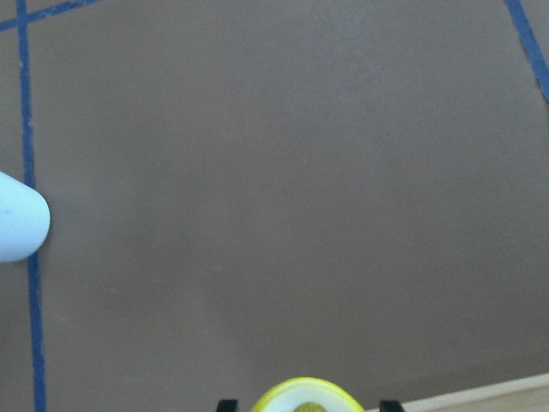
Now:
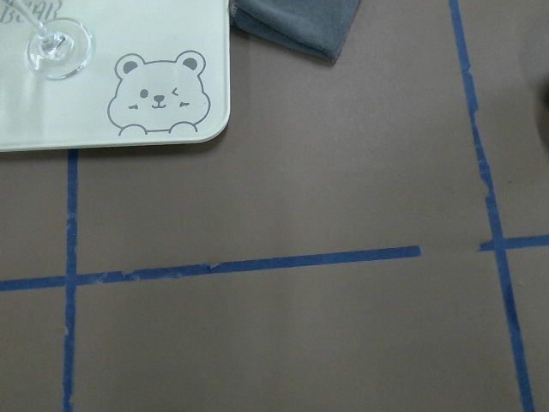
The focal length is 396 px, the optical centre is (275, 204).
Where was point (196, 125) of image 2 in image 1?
out of view
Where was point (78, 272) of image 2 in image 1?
[28, 12]
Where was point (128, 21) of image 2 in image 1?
out of view
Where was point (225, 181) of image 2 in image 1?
out of view
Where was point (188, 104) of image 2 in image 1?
out of view
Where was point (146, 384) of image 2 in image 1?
[101, 92]
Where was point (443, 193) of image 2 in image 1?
out of view
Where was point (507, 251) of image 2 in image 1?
out of view
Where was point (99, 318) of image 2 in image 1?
[50, 45]
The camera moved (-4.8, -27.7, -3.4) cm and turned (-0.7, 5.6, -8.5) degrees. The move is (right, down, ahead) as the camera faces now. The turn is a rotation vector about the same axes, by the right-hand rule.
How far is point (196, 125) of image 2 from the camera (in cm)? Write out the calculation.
Match in image 1: out of view, so can't triangulate
Depth by eye ≈ 39.6 cm
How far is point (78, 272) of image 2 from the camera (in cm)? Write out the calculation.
Match in image 1: (28, 12)
Lens distortion: small
Without the rotation = (28, 12) rotated by (0.7, -5.6, 8.5) degrees = (4, -47)
Parallax in y = -47 - 272 = -319 px
Pixels from centre = -47 - 204 = -251 px
Depth = (focal length * move down - pixels from centre * move ahead) / parallax = (396 * (-27.7) - (-251) * (-3.4)) / (-319) = (-10969.2 - 853.4) / (-319) = -11822.6 / (-319) = 37.1 cm
